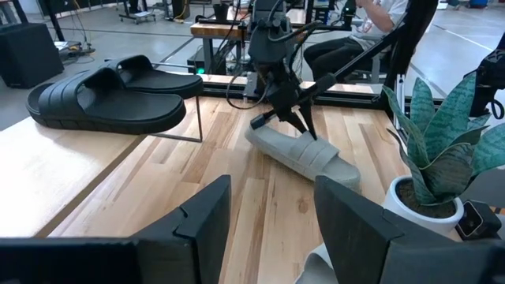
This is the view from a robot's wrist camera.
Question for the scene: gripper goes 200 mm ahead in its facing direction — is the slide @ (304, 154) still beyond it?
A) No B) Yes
B
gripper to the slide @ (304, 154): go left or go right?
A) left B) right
B
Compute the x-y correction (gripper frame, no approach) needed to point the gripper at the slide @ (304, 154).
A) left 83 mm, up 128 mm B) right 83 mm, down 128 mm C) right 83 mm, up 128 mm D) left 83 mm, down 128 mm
B
